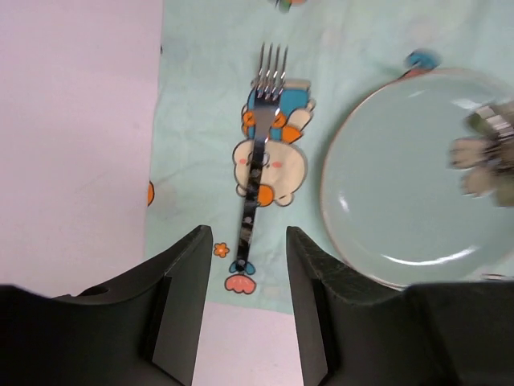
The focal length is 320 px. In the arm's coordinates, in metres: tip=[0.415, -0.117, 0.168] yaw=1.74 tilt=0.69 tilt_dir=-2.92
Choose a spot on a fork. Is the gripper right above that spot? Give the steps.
Fork: pixel (267, 84)
Where the gripper would land: (260, 182)
Error right in the picture: about 0.006 m
Error up in the picture: about 0.089 m
Picture right, in the arm's axes = (cos(yaw), sin(yaw)) = (cos(1.74), sin(1.74)) = (-0.168, 0.986)
Picture up, in the arm's axes = (-sin(yaw), cos(yaw)) = (-0.986, -0.168)
Move = error right * picture right + error up * picture up = 0.006 * (-0.168, 0.986) + 0.089 * (-0.986, -0.168) = (-0.089, -0.009) m
Goal = tip + move = (0.415, -0.117) + (-0.089, -0.009) = (0.326, -0.126) m
Length of the move = sqrt((-0.089)^2 + (-0.009)^2) = 0.089 m
Lined up (within 0.02 m)? 0.089 >= 0.02, so no
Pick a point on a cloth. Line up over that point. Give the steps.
Cloth: pixel (350, 46)
Where the gripper would land: (260, 182)
Error right in the picture: about 0.078 m
Error up in the picture: about 0.121 m
Picture right, in the arm's axes = (cos(yaw), sin(yaw)) = (cos(1.74), sin(1.74)) = (-0.168, 0.986)
Picture up, in the arm's axes = (-sin(yaw), cos(yaw)) = (-0.986, -0.168)
Move = error right * picture right + error up * picture up = 0.078 * (-0.168, 0.986) + 0.121 * (-0.986, -0.168) = (-0.132, 0.057) m
Goal = tip + move = (0.415, -0.117) + (-0.132, 0.057) = (0.283, -0.060) m
Length of the move = sqrt((-0.132)^2 + 0.057^2) = 0.144 m
Lined up before moving (within 0.02 m)? 0.144 >= 0.02, so no
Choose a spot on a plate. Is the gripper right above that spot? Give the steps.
Plate: pixel (404, 224)
Where the gripper would land: (260, 182)
Error right in the picture: about 0.140 m
Error up in the picture: about -0.041 m
Picture right, in the arm's axes = (cos(yaw), sin(yaw)) = (cos(1.74), sin(1.74)) = (-0.168, 0.986)
Picture up, in the arm's axes = (-sin(yaw), cos(yaw)) = (-0.986, -0.168)
Move = error right * picture right + error up * picture up = 0.140 * (-0.168, 0.986) + (-0.041) * (-0.986, -0.168) = (0.017, 0.145) m
Goal = tip + move = (0.415, -0.117) + (0.017, 0.145) = (0.432, 0.028) m
Length of the move = sqrt(0.017^2 + 0.145^2) = 0.146 m
Lined up (within 0.02 m)? 0.146 >= 0.02, so no
